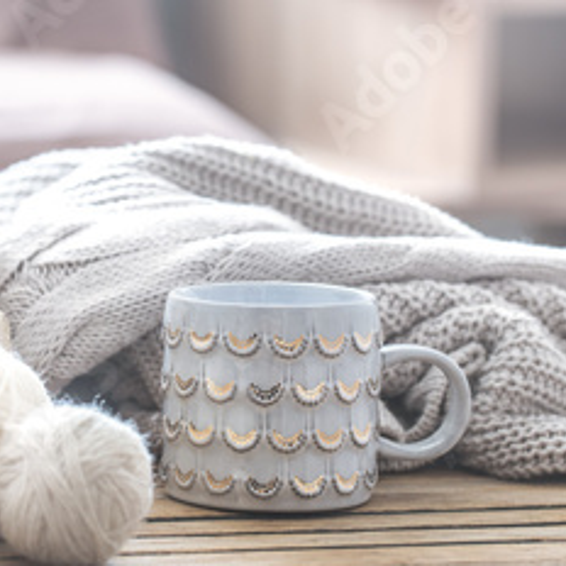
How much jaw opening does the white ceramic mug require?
89 millimetres
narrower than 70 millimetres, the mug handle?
yes
